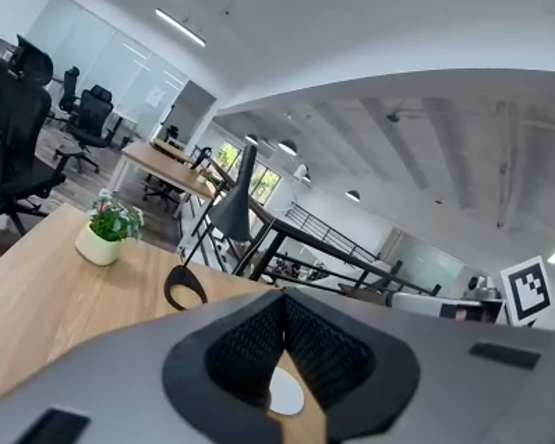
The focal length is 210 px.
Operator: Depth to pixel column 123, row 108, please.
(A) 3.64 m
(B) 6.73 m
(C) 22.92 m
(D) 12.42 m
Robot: A
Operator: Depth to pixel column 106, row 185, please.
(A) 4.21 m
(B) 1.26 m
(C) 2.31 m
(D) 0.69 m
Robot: C
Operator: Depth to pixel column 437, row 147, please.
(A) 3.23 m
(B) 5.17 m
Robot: A
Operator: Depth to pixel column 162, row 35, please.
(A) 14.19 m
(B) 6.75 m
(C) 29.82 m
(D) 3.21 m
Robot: D
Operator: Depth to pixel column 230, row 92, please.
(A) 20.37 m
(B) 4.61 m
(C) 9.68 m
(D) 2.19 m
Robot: B
